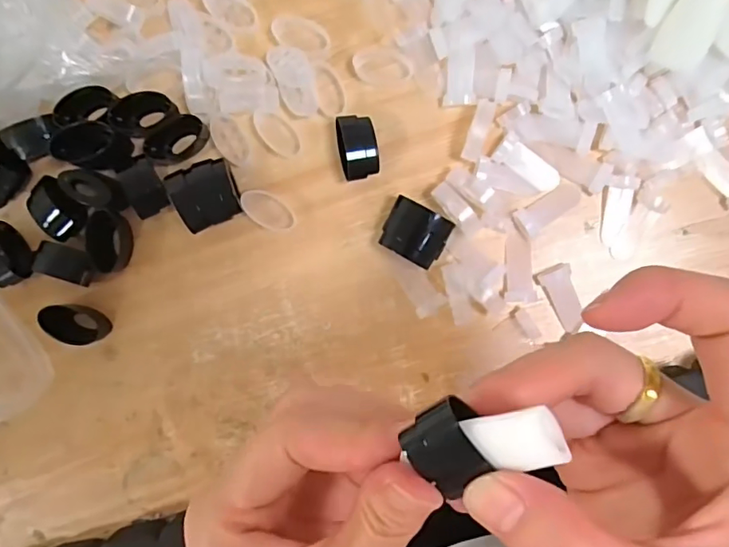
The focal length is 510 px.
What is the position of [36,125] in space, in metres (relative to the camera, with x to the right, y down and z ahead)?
(-0.182, -0.082, 0.285)

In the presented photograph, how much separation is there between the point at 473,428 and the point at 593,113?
0.208 metres

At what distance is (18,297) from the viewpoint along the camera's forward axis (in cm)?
29.4

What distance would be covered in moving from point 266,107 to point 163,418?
7.39 inches

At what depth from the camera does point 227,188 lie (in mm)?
280

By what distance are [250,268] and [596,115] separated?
20.5 centimetres

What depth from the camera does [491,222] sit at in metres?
0.283

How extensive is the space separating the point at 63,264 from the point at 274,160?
13.0 cm

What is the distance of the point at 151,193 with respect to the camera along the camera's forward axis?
0.927ft

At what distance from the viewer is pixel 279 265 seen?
0.295 metres

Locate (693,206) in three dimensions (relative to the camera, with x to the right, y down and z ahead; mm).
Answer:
(179, -37, 280)

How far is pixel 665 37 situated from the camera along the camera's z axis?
25.7cm

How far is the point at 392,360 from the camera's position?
0.294 metres

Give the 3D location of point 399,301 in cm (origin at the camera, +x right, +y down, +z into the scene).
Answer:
(2.0, 1.6, 29.0)

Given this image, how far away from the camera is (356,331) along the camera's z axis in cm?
29.3

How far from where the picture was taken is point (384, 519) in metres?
0.147

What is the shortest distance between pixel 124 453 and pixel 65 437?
35 millimetres

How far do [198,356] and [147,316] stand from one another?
38 millimetres
